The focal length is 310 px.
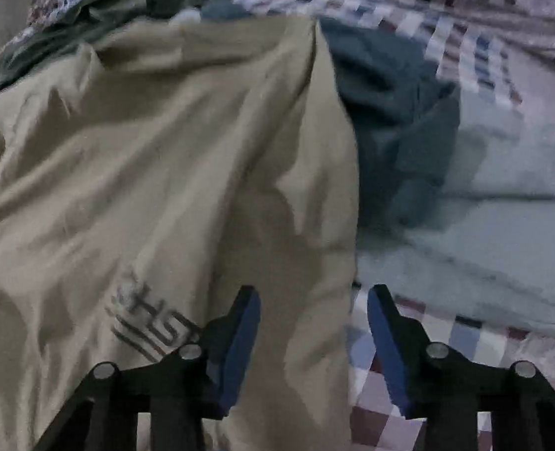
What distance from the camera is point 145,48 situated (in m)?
0.190

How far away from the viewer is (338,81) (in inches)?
7.50

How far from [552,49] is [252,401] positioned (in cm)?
62.0

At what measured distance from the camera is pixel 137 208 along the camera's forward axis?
21.2 centimetres

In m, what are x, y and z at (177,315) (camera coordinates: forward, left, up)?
(0.150, 0.053, -0.047)

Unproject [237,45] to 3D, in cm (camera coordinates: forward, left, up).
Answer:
(20.1, 3.4, 13.4)

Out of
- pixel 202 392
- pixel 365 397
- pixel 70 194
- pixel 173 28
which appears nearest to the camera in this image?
pixel 202 392

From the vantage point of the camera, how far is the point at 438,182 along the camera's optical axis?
0.595 ft

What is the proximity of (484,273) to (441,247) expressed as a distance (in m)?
0.039

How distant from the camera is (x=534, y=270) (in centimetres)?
16.7

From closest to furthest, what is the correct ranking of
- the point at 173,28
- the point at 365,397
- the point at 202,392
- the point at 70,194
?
the point at 202,392
the point at 365,397
the point at 173,28
the point at 70,194

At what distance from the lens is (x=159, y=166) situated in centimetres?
21.5

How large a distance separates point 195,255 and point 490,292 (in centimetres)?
19.3

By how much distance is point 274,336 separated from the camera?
0.171 meters

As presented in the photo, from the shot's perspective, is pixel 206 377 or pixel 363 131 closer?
pixel 206 377

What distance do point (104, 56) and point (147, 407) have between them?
23.9 centimetres

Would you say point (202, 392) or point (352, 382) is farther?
point (352, 382)

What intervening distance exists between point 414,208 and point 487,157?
89 millimetres

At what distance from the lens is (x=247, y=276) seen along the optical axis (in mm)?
176

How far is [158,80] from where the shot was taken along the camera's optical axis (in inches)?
8.08

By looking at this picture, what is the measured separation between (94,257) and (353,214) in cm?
18.4

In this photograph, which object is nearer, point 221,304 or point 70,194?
point 221,304

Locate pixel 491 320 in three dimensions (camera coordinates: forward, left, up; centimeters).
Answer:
(16.9, -14.7, -6.9)
